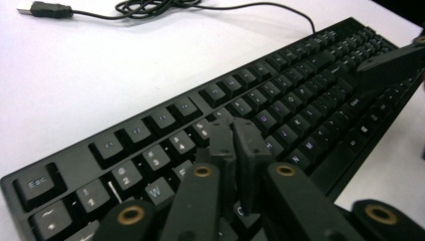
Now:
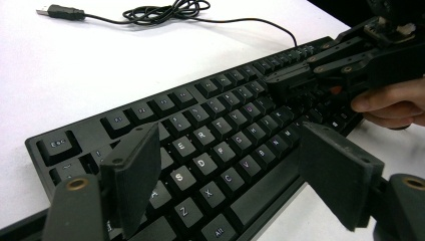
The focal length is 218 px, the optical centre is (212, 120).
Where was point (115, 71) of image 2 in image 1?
[109, 78]
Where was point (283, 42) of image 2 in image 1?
[298, 28]
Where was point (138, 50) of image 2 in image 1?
[134, 50]
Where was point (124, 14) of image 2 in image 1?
[117, 7]
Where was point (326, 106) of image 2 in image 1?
[352, 107]
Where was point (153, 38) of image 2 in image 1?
[151, 34]
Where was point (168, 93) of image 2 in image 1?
[168, 105]
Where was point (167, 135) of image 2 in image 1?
[167, 160]
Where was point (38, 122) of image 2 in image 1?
[21, 148]
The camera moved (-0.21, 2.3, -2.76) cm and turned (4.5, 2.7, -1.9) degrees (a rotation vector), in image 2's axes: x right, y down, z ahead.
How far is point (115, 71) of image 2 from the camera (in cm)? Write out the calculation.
Same point in image 1: (109, 78)
Lens distortion: small
Without the rotation = (109, 78) rotated by (-4.5, -2.7, 1.9) degrees = (99, 91)
Parallax in y = 91 - 71 = 20 px
Pixels from centre = 91 - 120 = -29 px
Depth = (focal length * move down - pixels from centre * move ahead) / parallax = (218 * 2.3 - (-29) * (-2.76)) / 20 = (501.4 - 80.04) / 20 = 421.36 / 20 = 21.1 cm
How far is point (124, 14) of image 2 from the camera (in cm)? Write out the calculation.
Same point in image 1: (117, 7)
Lens distortion: small
Without the rotation = (117, 7) rotated by (-4.5, -2.7, 1.9) degrees = (112, 23)
Parallax in x = 112 - 124 = -12 px
Pixels from centre = 112 - 212 = -100 px
Depth = (focal length * move right - pixels from centre * move ahead) / parallax = (218 * (-0.21) - (-100) * (-2.76)) / (-12) = (-45.78 - 276) / (-12) = -321.78 / (-12) = 26.8 cm
